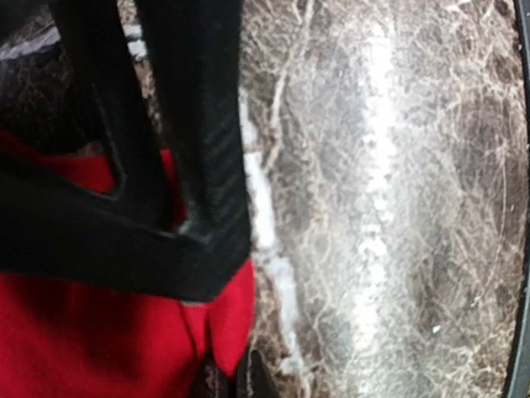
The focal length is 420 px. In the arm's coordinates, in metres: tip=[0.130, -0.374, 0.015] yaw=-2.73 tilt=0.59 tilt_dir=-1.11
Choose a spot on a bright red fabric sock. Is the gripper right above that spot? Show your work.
Bright red fabric sock: at (100, 359)
Where the gripper would land: (232, 355)
Error right in the picture ≈ -0.033 m
Error up in the picture ≈ -0.002 m
Picture right, in the arm's axes = (cos(yaw), sin(yaw)) = (cos(-2.73), sin(-2.73)) = (-0.916, -0.400)
Picture up, in the arm's axes = (-sin(yaw), cos(yaw)) = (0.400, -0.916)
Move = error right × picture right + error up × picture up = -0.033 × (-0.916, -0.400) + (-0.002) × (0.400, -0.916) = (0.029, 0.015) m
New position = tip + move = (0.130, -0.374) + (0.029, 0.015) = (0.159, -0.359) m
Distance to move = √(0.029² + 0.015²) = 0.033 m
Lined up (within 0.02 m)? 0.033 ≥ 0.02, so no
